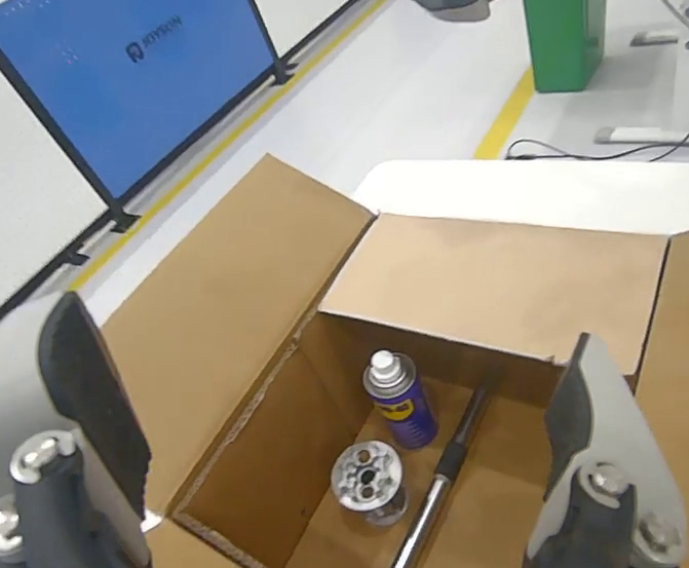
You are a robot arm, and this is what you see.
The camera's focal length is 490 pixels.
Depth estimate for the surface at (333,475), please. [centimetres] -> 39.4 cm.
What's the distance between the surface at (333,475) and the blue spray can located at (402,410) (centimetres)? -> 7.8 cm.
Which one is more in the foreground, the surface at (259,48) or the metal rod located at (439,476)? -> The metal rod located at (439,476).
